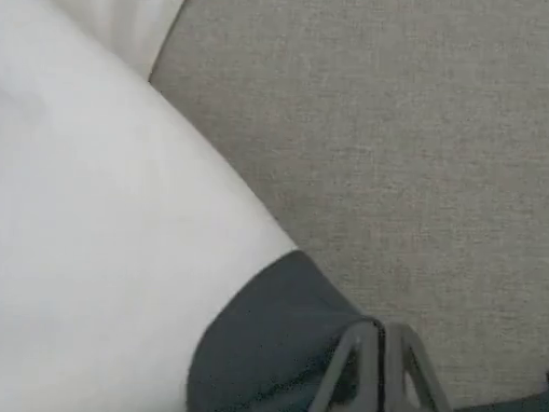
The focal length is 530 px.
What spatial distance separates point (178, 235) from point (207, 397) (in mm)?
59

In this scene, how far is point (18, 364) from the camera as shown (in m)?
0.190

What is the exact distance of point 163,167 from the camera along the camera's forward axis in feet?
0.701

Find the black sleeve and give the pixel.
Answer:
(255, 346)

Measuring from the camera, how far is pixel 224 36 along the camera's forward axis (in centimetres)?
30.0

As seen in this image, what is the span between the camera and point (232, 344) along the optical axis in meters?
0.170

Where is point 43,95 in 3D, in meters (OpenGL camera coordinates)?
(-0.092, 0.044, -0.245)

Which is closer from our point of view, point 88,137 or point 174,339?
point 174,339

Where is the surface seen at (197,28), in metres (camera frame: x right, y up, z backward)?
(-0.039, 0.093, -0.306)

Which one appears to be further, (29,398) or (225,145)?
(225,145)

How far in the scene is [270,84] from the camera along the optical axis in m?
0.276

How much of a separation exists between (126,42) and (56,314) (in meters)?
0.155

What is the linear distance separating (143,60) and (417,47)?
0.454 ft

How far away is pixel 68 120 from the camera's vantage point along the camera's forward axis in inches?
9.30

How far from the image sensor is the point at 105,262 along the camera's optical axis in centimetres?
20.3

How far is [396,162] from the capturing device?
241mm

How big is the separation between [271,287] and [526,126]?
15.0 centimetres

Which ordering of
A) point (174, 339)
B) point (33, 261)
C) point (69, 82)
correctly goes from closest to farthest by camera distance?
point (174, 339) < point (33, 261) < point (69, 82)
